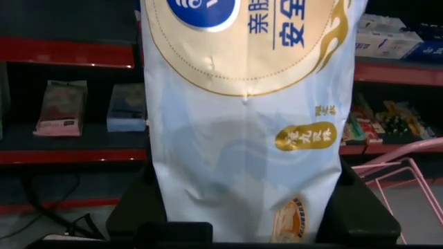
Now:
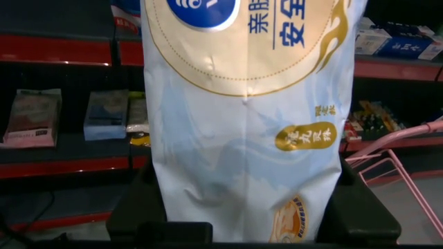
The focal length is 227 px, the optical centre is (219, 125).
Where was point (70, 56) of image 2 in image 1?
[97, 58]
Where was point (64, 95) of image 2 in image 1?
[90, 87]
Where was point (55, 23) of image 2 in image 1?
[83, 26]
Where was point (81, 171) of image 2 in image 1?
[103, 160]
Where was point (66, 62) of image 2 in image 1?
[93, 64]
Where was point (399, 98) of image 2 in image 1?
[428, 100]
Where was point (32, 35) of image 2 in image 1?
[62, 39]
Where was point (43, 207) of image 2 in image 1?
[69, 188]
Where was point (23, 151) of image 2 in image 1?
[53, 139]
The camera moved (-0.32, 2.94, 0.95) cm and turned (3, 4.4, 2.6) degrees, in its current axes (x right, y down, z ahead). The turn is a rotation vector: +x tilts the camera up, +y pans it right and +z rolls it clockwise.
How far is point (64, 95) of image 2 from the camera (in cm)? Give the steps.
Match in image 1: (90, 87)
Lens distortion: small
Corrected for the turn = (90, 87) rotated by (-3, -4.4, -2.6) degrees = (65, 104)
Parallax in y = 104 - 95 = 9 px, too small to triangulate
Depth: about 76.4 cm
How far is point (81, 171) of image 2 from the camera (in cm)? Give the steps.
Match in image 1: (103, 160)
Lens distortion: small
Corrected for the turn = (103, 160) rotated by (-3, -4.4, -2.6) degrees = (81, 180)
Parallax in y = 180 - 171 = 9 px, too small to triangulate
Depth: about 68.7 cm
